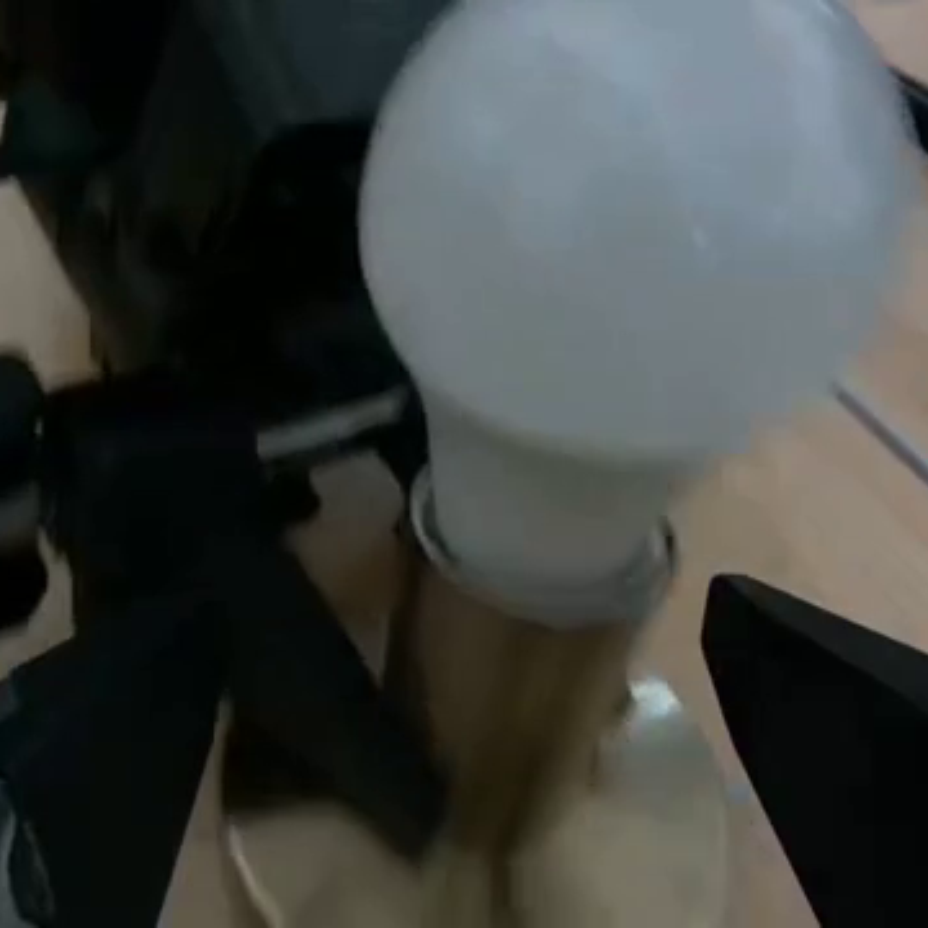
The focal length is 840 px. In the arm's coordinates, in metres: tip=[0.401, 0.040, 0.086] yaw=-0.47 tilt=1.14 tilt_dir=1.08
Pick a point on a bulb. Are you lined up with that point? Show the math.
Bulb: at (635, 233)
Spot straight below the gripper: (414, 843)
Error right in the picture ≈ 0.008 m
Error up in the picture ≈ 0.003 m
Picture right, in the arm's axes = (cos(yaw), sin(yaw)) = (cos(-0.47), sin(-0.47)) = (0.892, -0.453)
Picture up, in the arm's axes = (-sin(yaw), cos(yaw)) = (0.453, 0.892)
Move = error right · picture right + error up · picture up = 0.008 · (0.892, -0.453) + 0.003 · (0.453, 0.892) = (0.008, -0.001) m
Target = tip + move = (0.401, 0.040) + (0.008, -0.001) = (0.409, 0.039) m
Distance to move = √(0.008² + (-0.001)²) = 0.008 m
Lined up (within 0.02 m)? 0.008 < 0.02, so yes
